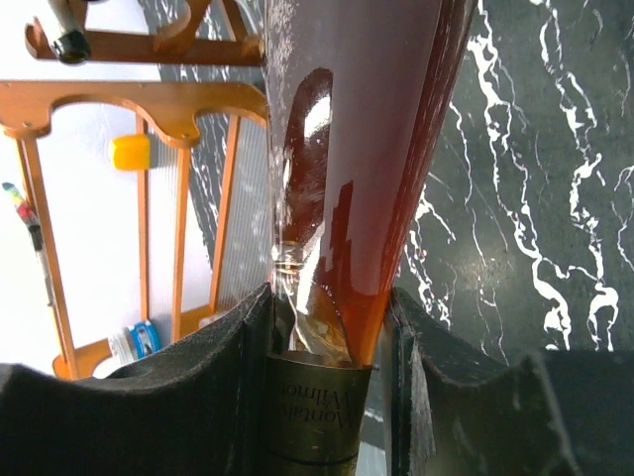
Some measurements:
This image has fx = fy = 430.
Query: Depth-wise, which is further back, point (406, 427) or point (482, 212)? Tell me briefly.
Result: Of point (406, 427) and point (482, 212), the one with the larger depth is point (482, 212).
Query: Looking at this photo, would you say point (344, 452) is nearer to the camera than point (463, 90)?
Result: Yes.
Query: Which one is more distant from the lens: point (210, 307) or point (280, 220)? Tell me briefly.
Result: When point (210, 307) and point (280, 220) are compared by camera distance, the farther is point (210, 307).
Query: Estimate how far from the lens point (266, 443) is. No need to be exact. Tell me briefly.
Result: The estimated depth of point (266, 443) from the camera is 0.12 meters.
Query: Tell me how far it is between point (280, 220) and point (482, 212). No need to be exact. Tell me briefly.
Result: Measured point to point, point (280, 220) and point (482, 212) are 0.31 meters apart.
